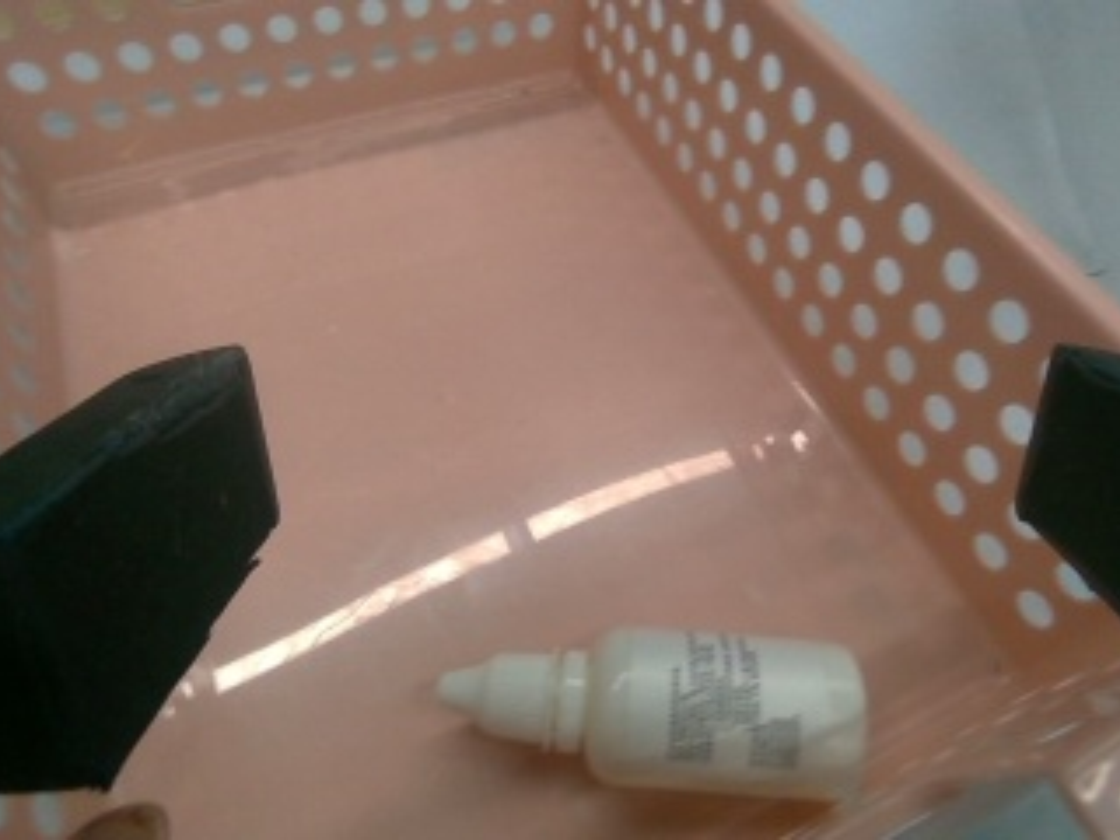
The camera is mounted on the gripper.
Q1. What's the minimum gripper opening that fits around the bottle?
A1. 2.9 centimeters

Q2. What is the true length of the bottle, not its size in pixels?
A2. 8.5 centimeters

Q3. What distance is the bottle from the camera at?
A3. 14.2 centimeters

